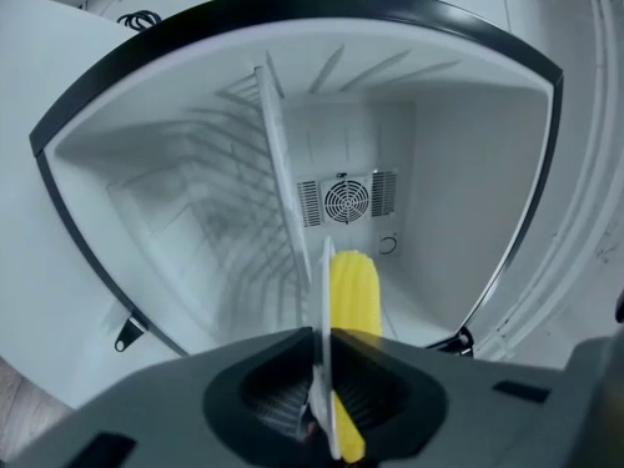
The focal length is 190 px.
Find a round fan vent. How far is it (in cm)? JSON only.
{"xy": [346, 202], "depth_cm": 33.3}
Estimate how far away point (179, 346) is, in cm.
18.4
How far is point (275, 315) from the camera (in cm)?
34.4
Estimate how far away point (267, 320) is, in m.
0.34
